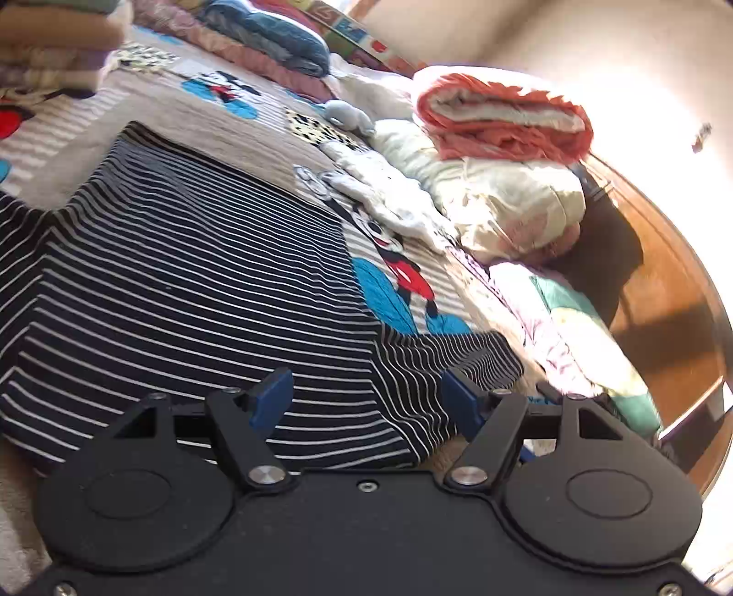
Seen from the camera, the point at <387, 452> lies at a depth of 225 mm.
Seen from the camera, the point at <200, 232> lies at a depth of 270 mm.
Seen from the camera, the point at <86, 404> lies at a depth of 123 mm.
